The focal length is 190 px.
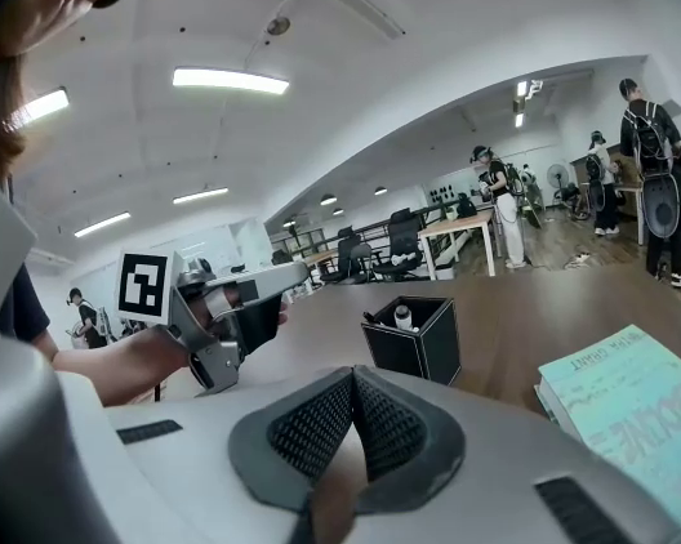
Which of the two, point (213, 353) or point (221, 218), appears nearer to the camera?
point (213, 353)

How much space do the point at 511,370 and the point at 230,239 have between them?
543.0 centimetres

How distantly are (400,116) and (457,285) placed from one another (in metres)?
2.442

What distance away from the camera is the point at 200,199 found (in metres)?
4.149

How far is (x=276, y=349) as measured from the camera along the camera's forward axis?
1.769 feet

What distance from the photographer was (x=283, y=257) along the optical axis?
478.9 centimetres

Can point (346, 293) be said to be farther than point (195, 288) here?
Yes

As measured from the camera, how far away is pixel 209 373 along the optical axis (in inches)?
6.17

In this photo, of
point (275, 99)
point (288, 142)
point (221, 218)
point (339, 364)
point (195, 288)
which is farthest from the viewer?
point (221, 218)

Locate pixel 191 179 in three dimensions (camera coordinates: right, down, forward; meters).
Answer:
(-3.562, -2.160, 3.780)

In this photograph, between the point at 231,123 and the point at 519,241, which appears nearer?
the point at 519,241

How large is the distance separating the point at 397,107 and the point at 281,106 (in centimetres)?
214.7

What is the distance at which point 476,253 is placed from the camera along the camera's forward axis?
2878 mm

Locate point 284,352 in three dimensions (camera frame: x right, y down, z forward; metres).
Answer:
(-0.156, 0.222, 0.509)

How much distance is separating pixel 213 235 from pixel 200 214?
609 mm

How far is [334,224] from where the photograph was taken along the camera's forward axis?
228.97 inches

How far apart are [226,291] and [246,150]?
490.8cm

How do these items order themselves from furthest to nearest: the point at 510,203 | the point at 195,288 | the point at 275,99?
the point at 275,99 > the point at 510,203 > the point at 195,288

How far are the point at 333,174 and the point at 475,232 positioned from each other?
131.99 inches

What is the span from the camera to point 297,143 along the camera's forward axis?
3324 mm

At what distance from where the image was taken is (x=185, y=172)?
11.237 feet

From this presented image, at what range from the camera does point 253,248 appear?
199.02 inches

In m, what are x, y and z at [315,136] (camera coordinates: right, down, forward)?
(-0.463, -2.347, 2.956)
